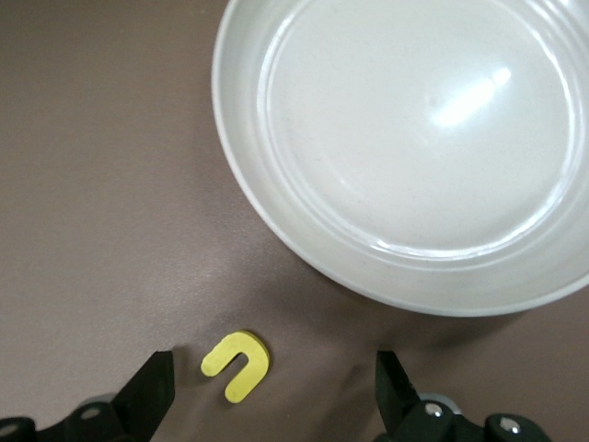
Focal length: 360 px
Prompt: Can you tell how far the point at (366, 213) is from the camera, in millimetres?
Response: It's 163 millimetres away.

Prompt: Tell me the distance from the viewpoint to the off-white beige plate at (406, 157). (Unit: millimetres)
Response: It's 169 millimetres away.

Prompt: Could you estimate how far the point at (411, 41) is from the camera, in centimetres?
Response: It's 17.8 centimetres away.

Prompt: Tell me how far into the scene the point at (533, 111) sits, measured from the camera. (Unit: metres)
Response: The depth is 0.174 metres.

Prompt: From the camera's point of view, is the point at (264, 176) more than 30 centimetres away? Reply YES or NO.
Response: NO

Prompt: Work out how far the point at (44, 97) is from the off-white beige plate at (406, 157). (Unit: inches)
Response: The distance is about 7.1 inches.

